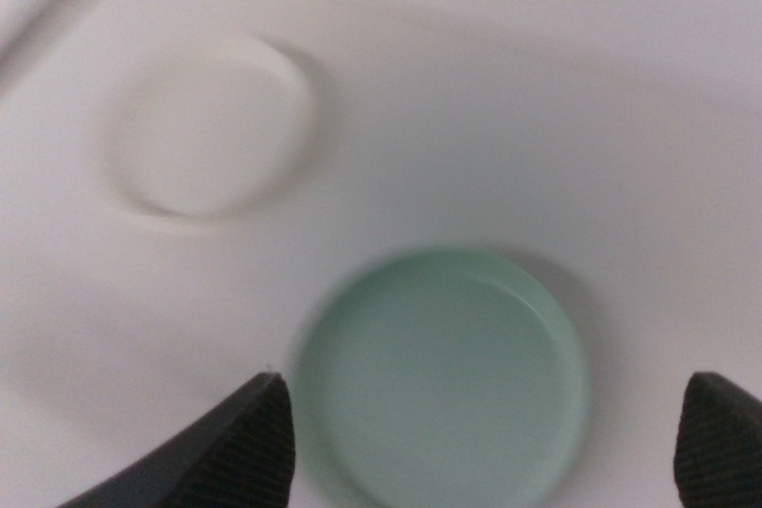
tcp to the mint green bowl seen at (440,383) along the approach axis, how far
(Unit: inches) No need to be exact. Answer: approx. 9 in
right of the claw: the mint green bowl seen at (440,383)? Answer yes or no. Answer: no
